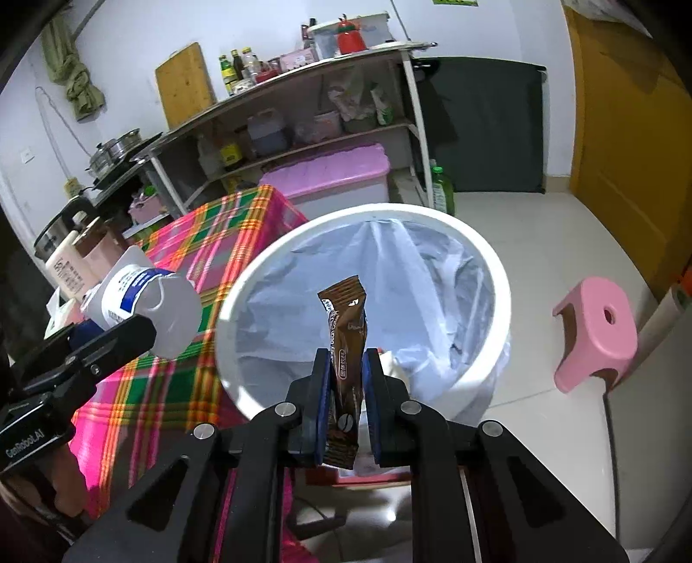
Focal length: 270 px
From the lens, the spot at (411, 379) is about 0.30 metres away.
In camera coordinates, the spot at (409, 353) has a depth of 0.33 metres.
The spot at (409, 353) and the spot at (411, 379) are 0.04 metres apart.
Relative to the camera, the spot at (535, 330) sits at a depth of 0.62 metres.
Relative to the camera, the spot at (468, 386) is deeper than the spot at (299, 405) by 0.05 metres.
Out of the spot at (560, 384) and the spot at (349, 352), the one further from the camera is the spot at (560, 384).
